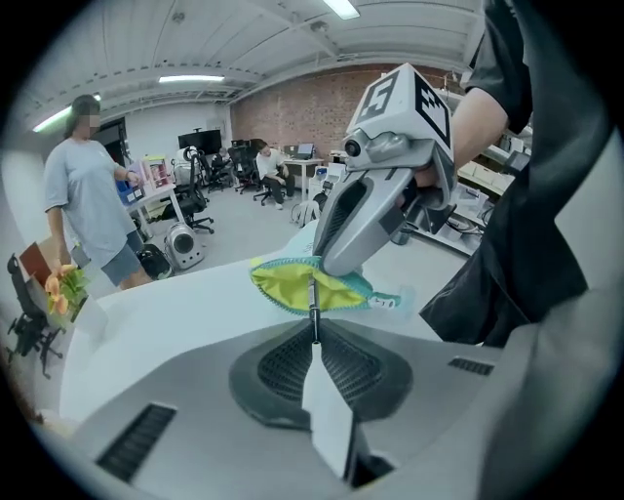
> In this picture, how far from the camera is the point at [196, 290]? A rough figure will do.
Around 0.2 m
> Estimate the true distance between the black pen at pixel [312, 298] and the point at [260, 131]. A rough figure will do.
Around 4.3 m
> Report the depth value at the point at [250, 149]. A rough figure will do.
Around 2.5 m
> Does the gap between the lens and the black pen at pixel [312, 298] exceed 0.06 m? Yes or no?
Yes
